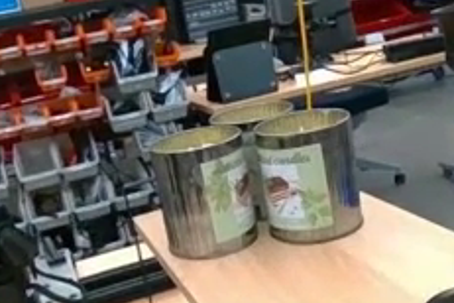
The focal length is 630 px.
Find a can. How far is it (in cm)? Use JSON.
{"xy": [305, 150], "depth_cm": 47.1}
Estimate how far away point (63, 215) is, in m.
2.446
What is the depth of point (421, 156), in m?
3.862
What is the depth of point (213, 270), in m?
0.490
